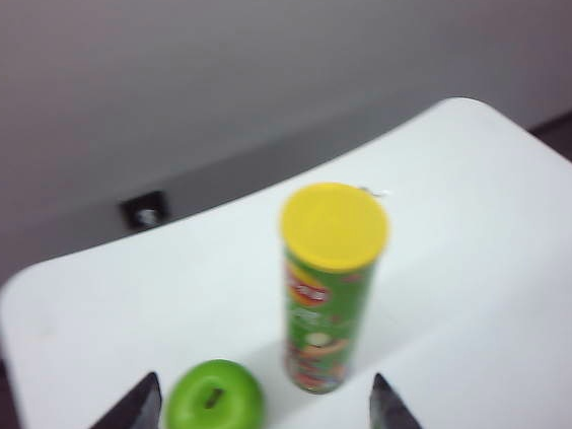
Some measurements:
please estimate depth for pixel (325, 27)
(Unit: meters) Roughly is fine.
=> 0.88 m
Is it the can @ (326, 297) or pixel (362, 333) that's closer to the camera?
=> the can @ (326, 297)
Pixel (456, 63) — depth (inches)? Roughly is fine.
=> 46 in
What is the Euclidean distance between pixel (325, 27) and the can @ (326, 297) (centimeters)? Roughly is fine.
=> 73 cm
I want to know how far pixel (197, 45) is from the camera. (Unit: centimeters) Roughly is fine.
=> 78 cm
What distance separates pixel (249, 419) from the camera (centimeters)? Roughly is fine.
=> 36 cm
